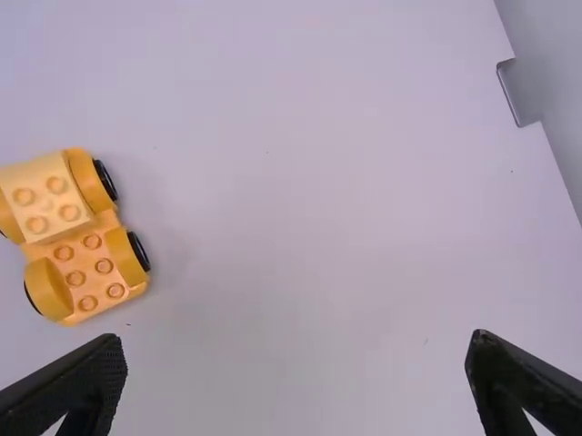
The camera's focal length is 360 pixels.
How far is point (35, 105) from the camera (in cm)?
22.2
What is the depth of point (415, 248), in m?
0.289
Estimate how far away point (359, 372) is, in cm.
26.5
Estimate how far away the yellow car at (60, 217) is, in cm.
19.7
